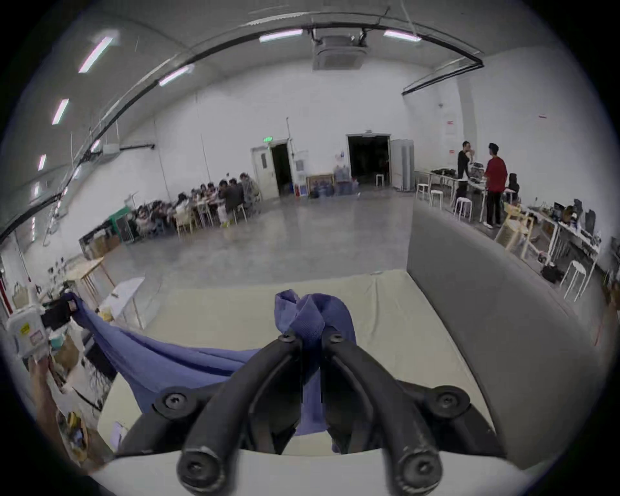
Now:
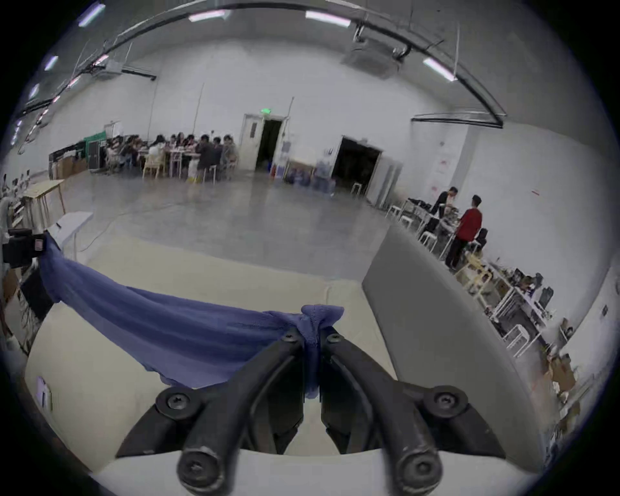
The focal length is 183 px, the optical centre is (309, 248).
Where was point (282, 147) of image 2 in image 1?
[296, 167]
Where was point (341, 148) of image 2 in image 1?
[350, 147]
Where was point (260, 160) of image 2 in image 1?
[280, 185]
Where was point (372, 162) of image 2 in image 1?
[385, 149]
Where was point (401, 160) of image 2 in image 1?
[409, 136]
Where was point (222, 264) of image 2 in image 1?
[274, 288]
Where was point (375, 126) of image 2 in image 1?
[372, 114]
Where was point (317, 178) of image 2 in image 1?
[340, 184]
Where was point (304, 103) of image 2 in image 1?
[299, 119]
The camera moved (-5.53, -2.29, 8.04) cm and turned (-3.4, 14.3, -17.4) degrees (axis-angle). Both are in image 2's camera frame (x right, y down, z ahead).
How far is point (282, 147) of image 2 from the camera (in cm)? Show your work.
Match in image 1: (296, 167)
Lens distortion: too large to triangulate
Depth by eye ≈ 563.0 cm
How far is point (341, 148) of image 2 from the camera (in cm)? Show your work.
Match in image 1: (350, 147)
Lens distortion: too large to triangulate
Depth by eye ≈ 610.6 cm
